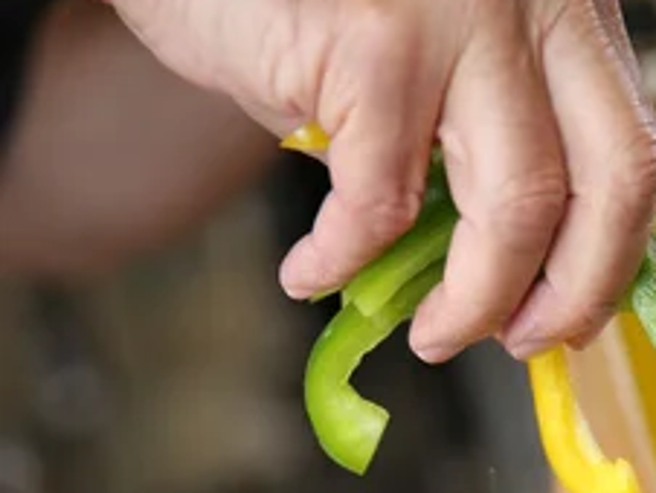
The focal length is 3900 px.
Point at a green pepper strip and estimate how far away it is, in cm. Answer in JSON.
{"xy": [338, 366], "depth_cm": 96.4}
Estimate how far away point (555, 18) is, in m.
0.92
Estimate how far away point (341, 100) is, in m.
0.91
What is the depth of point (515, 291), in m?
0.93
